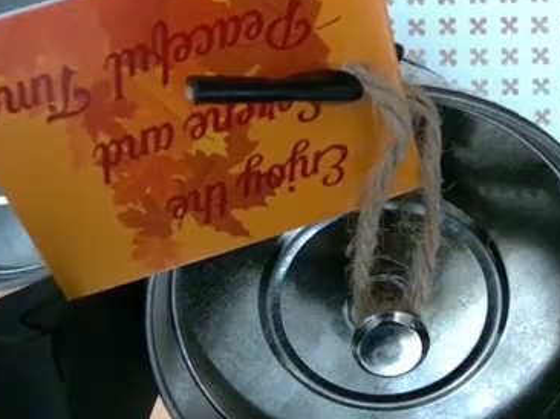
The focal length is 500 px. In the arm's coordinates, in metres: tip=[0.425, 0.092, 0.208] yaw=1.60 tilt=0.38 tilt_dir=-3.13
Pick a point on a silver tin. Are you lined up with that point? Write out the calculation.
Silver tin: pixel (392, 268)
Going straight down, the gripper lands at: (372, 234)
Error right in the picture ≈ 0.000 m
Error up in the picture ≈ 0.000 m
Picture right, in the arm's axes = (cos(yaw), sin(yaw)) = (cos(1.60), sin(1.60)) = (-0.029, 1.000)
Picture up, in the arm's axes = (-sin(yaw), cos(yaw)) = (-1.000, -0.029)
Move = error right × picture right + error up × picture up = 0.000 × (-0.029, 1.000) + 0.000 × (-1.000, -0.029) = (0.000, 0.000) m
New position = tip + move = (0.425, 0.092) + (0.000, 0.000) = (0.425, 0.092) m
Distance to move = √(0.000² + 0.000²) = 0.000 m
Lined up (within 0.02 m)? 0.000 < 0.02, so yes
